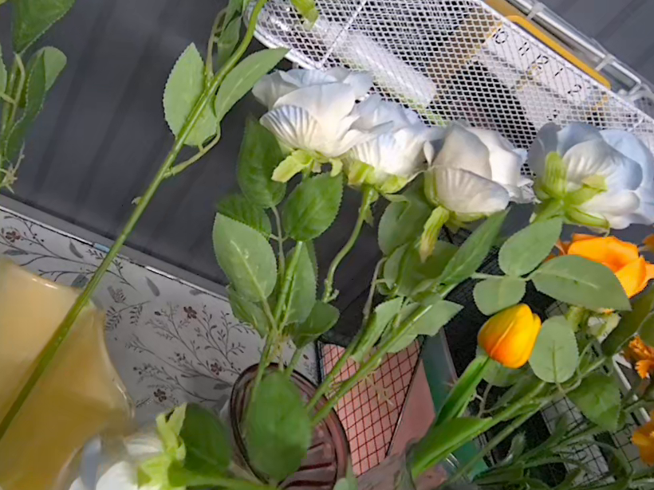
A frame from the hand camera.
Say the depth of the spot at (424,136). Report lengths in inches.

about 15.1 in

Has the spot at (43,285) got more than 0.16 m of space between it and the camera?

yes

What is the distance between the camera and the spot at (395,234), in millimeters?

about 412 mm

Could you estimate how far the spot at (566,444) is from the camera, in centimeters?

about 47.5 cm

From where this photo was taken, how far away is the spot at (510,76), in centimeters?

about 53.1 cm

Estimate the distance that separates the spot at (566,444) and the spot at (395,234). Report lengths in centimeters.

about 20.3 cm

